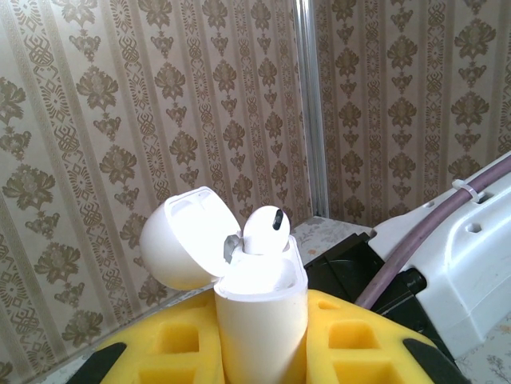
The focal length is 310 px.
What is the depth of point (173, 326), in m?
0.069
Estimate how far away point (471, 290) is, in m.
0.144
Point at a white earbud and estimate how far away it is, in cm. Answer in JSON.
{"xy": [267, 230], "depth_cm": 8.1}
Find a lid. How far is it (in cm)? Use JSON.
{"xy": [185, 235], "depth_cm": 6.4}
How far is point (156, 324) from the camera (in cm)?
6.8
